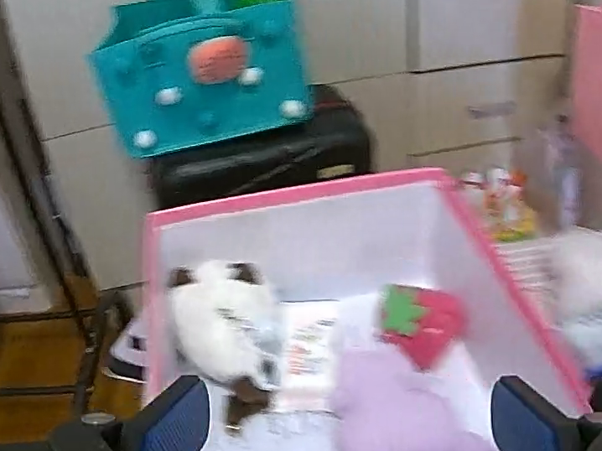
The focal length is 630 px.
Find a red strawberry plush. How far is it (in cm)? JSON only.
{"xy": [421, 318], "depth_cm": 41.8}
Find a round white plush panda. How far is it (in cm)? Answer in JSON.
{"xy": [225, 311], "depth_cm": 38.6}
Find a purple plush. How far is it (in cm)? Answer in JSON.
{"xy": [398, 432], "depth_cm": 35.0}
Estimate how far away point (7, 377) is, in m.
1.233
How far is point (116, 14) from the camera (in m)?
0.868
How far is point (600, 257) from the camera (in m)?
0.487
